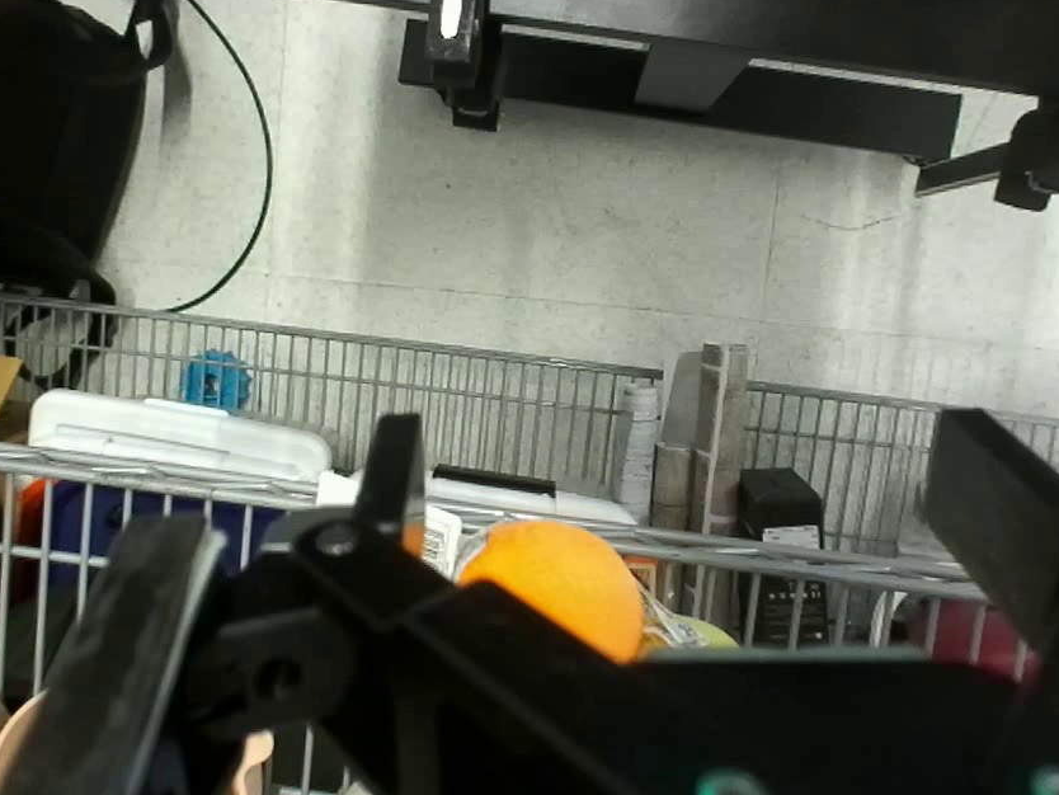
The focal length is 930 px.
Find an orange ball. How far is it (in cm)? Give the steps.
Position in the image: (546, 560)
Opposite edges: (485, 538), (642, 616)
Apparent span = √((642 − 485)² + (616 − 538)²) = 175 px
Physical span ≈ 7.1 cm
Distance = focal length × physical span / apparent span = 930 × 7.1 / 175 = 37.7 cm
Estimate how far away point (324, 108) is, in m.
1.153
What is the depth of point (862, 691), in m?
0.091
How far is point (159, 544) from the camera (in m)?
0.110
